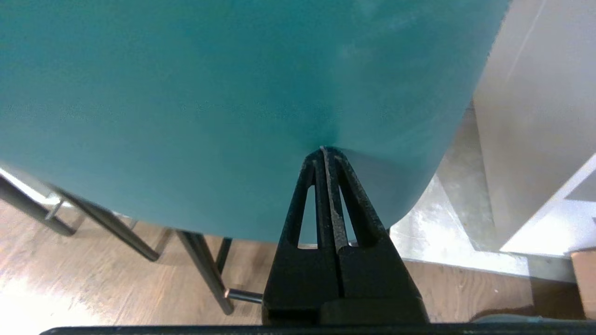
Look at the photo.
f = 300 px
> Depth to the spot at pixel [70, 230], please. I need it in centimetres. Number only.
101.0
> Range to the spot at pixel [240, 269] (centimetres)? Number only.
86.8
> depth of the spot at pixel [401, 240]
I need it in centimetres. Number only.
85.0
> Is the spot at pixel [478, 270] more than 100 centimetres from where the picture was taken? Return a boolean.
false
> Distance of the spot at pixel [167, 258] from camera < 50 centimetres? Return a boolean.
false
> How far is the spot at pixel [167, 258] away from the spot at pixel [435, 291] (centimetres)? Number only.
76.5
